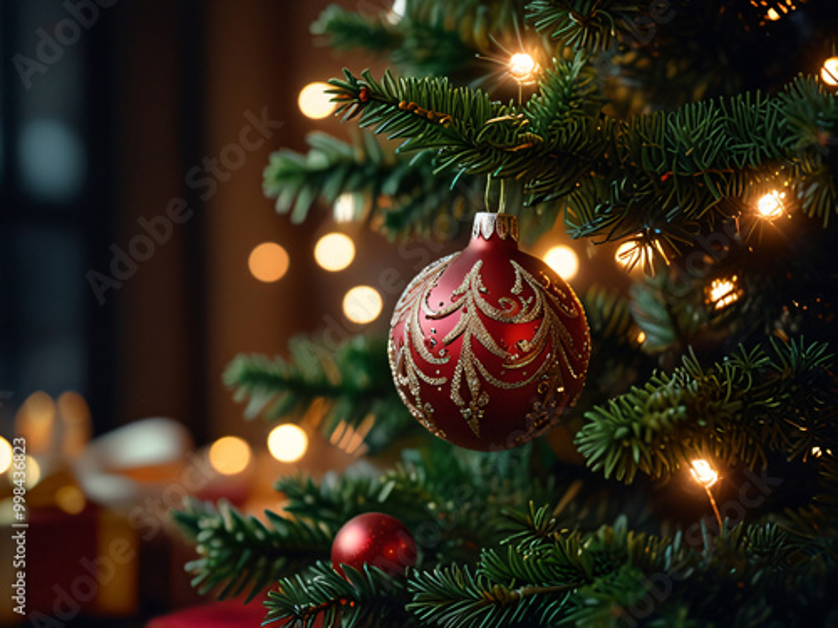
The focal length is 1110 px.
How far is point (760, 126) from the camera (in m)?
0.420
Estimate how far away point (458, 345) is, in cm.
44.2
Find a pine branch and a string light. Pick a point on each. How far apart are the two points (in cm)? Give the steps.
Pine branch: pixel (708, 412), depth ≈ 41.6 cm
String light: pixel (706, 483), depth ≈ 47.9 cm
Difference in the image plane ≈ 3.9 cm
Depth difference = 47.9 - 41.6 = 6.3 cm
Straight-line distance = √(difference in the image plane² + depth difference²) = √(3.9² + 6.3²) = 7.4 cm
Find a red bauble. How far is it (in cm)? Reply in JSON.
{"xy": [488, 342], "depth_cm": 44.0}
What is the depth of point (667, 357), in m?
0.541
